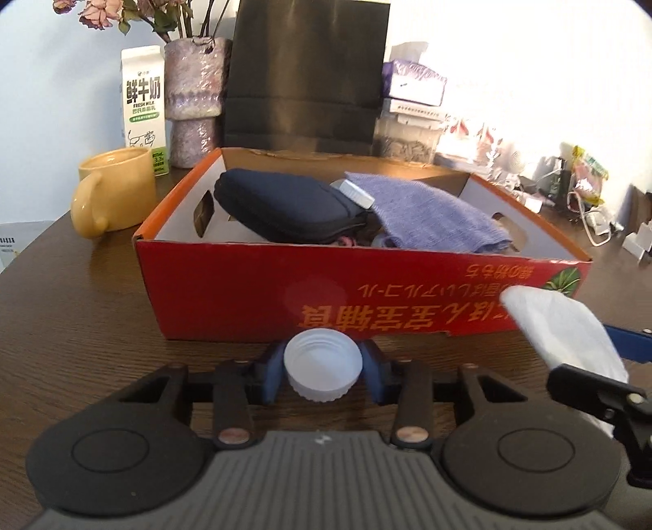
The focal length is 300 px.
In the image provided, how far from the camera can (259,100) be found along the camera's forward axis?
1.449 ft

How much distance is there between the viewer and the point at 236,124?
0.46 m

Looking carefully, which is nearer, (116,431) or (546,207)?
(116,431)

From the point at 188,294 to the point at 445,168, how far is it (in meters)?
0.34

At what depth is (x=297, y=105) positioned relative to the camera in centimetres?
45.2

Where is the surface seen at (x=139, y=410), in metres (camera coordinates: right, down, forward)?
(-0.046, 0.035, 0.061)

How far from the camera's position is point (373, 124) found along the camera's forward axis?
468mm

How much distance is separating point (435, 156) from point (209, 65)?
1.460 feet

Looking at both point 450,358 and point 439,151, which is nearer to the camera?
point 450,358

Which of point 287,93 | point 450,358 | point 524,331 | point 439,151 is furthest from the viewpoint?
point 439,151

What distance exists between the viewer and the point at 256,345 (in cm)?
17.7

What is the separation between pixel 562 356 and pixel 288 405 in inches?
5.68

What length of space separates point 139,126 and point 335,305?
1.470ft

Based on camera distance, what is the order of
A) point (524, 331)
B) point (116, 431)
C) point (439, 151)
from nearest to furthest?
point (116, 431)
point (524, 331)
point (439, 151)

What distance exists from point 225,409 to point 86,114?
0.78 meters

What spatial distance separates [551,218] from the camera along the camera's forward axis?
1.718 ft

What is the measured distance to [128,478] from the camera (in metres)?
0.04

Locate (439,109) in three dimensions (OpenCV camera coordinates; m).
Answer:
(0.190, -0.268, 0.425)

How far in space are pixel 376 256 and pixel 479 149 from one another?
0.59m

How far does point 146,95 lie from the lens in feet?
1.19

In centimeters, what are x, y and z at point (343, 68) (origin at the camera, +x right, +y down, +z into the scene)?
(3.3, -33.2, 41.7)

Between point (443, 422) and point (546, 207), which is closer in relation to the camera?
point (443, 422)

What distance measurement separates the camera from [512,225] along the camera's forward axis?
285mm
